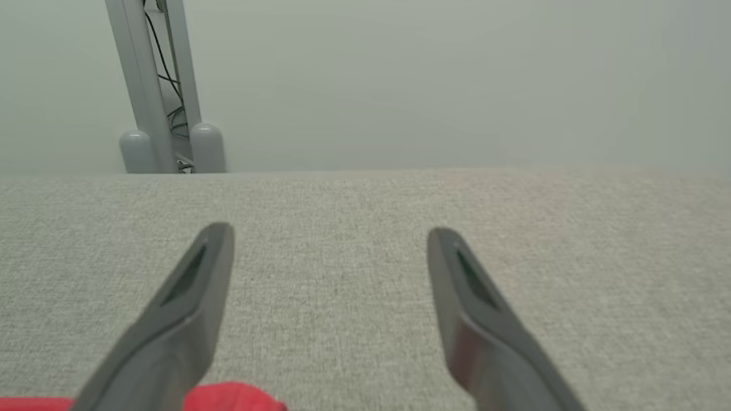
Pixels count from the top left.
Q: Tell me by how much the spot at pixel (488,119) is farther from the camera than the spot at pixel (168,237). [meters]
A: 0.429
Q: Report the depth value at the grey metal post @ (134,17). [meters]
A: 0.556
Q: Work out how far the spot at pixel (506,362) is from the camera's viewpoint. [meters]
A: 0.074
